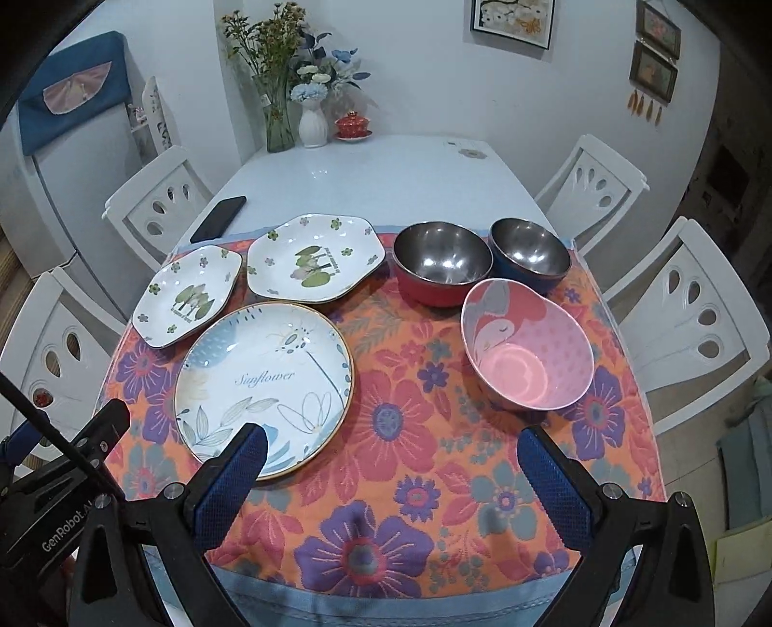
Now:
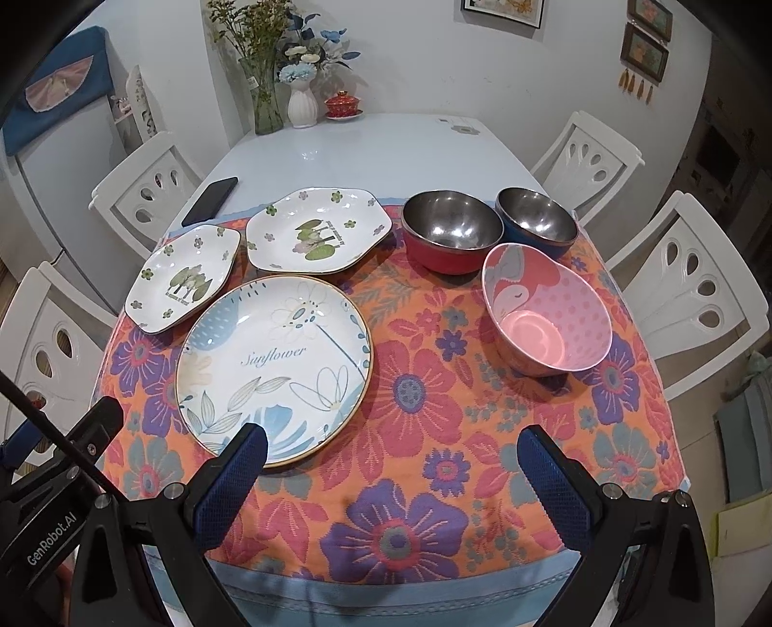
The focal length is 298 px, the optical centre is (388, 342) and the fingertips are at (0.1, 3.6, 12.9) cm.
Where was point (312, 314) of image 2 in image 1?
[303, 340]
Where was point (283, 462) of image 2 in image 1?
[267, 477]
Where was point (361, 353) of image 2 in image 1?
[343, 382]
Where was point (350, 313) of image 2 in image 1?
[336, 343]
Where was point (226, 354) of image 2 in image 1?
[222, 373]
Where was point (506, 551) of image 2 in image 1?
[469, 577]
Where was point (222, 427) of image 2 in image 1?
[214, 440]
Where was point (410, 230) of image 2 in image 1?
[399, 264]
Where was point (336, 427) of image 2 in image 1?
[315, 449]
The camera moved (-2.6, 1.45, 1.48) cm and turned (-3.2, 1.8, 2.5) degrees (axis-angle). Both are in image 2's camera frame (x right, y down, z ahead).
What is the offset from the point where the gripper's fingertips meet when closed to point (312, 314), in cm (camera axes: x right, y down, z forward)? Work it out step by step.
Match in image 1: (303, 340)
Lens distortion: small
With the camera's turn undone = (303, 340) rotated by (3.2, -1.8, -2.5) degrees = (292, 327)
Shift in x = 292 - 312 = -20 px
Pixels from centre = 292 - 388 = -96 px
Depth = (focal length * move right - pixels from centre * move ahead) / shift = (298 * (-2.6) - (-96) * 1.48) / (-20) = (-774.8 - (-142.08)) / (-20) = -632.72 / (-20) = 31.6 cm
Right of the camera ≈ -8.2 cm
Down from the camera ≈ -3.1 cm
From the fingertips = (right, down, depth) - fingertips = (-8.2, -3.1, 31.6) - (0.1, 3.6, 12.9) = (-8.3, -6.7, 18.7) cm
Between the fingers? no
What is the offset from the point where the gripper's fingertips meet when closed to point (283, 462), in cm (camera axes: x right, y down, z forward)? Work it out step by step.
Match in image 1: (267, 477)
Lens distortion: too large to triangulate
Depth by eye ≈ 20.6 cm
Right of the camera ≈ -8.1 cm
Down from the camera ≈ 9.3 cm
From the fingertips = (right, down, depth) - fingertips = (-8.1, 9.3, 20.6) - (0.1, 3.6, 12.9) = (-8.2, 5.7, 7.7) cm
Between the fingers? no
